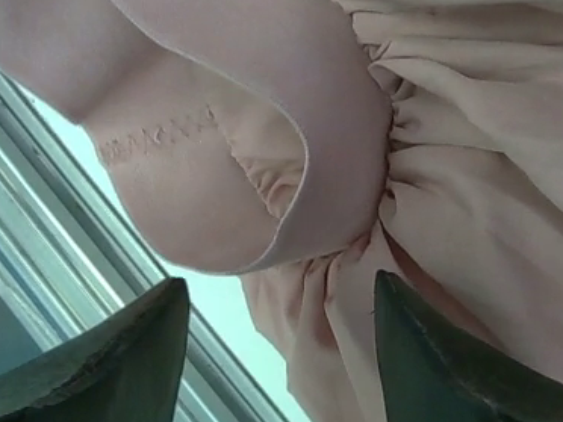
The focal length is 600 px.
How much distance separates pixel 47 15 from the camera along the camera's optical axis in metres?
0.17

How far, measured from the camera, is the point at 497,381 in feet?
0.26

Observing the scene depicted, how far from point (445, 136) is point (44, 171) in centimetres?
20.7

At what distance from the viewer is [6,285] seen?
1.143ft

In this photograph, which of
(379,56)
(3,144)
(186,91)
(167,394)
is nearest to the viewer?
(167,394)

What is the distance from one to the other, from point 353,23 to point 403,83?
2.1 cm

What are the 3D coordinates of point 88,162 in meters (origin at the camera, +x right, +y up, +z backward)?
(-0.085, 0.021, -0.267)

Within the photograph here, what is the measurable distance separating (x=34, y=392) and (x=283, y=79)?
3.46 inches

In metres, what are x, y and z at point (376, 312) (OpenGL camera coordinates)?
(0.023, -0.024, -0.142)

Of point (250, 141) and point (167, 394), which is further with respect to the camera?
point (250, 141)

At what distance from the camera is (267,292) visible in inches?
8.85

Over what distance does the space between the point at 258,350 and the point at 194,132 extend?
0.317ft

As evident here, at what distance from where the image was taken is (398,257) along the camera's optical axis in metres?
0.17

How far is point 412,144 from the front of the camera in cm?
16.3

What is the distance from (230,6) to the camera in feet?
0.47

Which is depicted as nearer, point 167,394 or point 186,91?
point 167,394

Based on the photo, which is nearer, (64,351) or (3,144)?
(64,351)

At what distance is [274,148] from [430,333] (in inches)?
4.32

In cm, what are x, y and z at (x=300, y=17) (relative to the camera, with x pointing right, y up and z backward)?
(0.5, 4.7, -14.6)

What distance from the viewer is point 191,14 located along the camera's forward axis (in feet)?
0.47

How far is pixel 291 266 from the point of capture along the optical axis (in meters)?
0.21

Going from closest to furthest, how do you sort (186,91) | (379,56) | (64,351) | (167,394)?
(64,351) < (167,394) < (379,56) < (186,91)

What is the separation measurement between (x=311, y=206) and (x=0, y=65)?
3.69 inches
